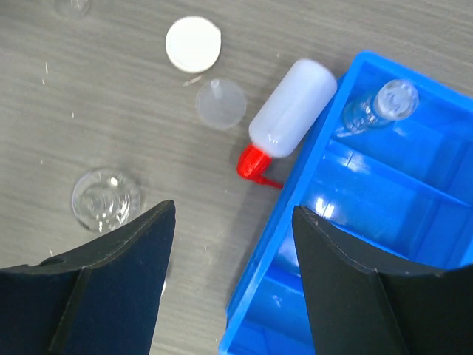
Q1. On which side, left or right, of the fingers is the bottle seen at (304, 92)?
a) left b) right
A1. b)

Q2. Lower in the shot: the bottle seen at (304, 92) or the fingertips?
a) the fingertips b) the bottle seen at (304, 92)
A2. a)

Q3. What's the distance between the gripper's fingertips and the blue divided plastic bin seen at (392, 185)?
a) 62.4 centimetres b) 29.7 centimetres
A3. b)

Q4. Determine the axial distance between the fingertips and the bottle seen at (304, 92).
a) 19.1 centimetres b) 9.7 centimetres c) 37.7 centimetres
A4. a)

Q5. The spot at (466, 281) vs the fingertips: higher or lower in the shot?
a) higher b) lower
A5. b)

